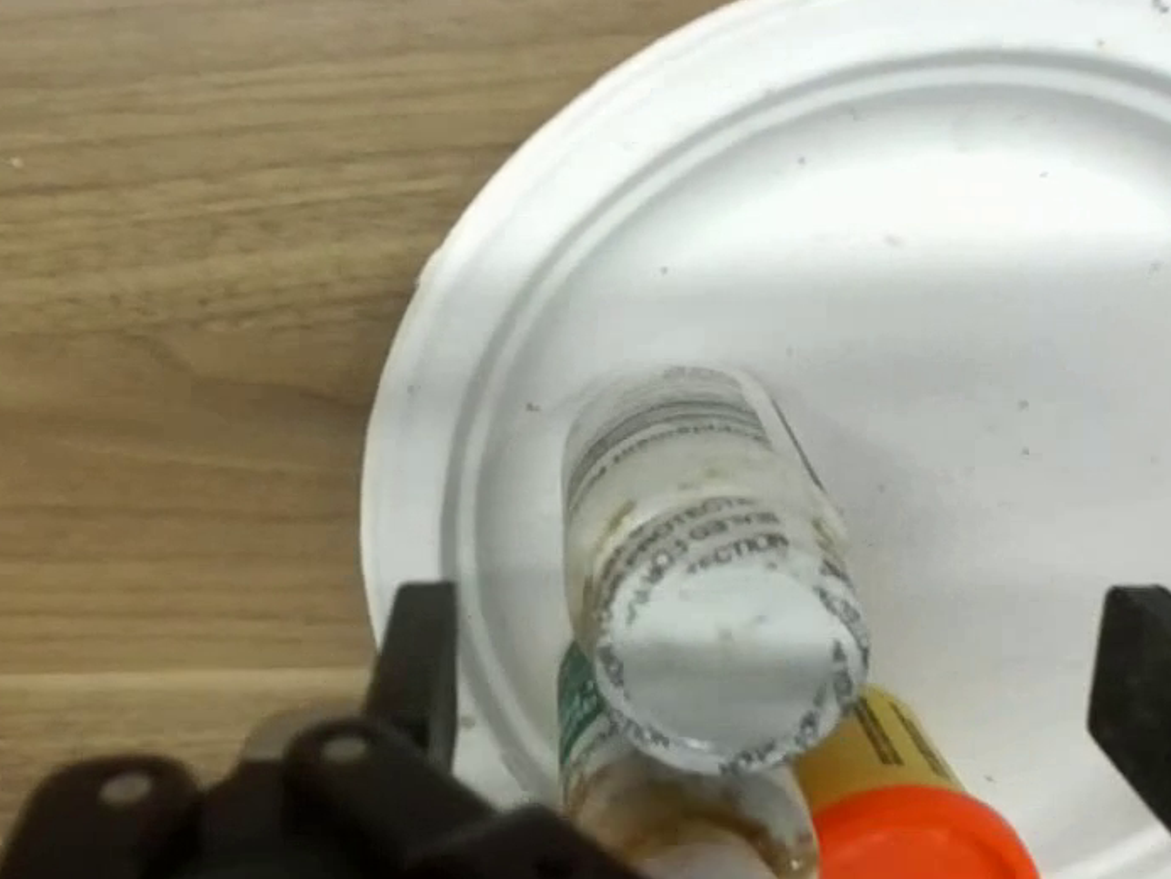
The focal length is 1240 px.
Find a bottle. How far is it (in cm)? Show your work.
Position in the image: (712, 599)
Edge pixels: (568, 603), (842, 538)
Size in pixels = √((842 − 568)² + (603 − 538)²) = 282 px
Actual size ≈ 4.1 cm
Depth = focal length × actual size ÷ size in pixels = 1240 × 4.1 ÷ 282 = 18.0 cm
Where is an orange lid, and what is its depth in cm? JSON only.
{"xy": [921, 847], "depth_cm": 22.3}
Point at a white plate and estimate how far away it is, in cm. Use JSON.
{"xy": [1004, 188], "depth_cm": 23.1}
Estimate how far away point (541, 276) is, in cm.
22.4
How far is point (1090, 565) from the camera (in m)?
0.260
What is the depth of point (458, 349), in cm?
22.6
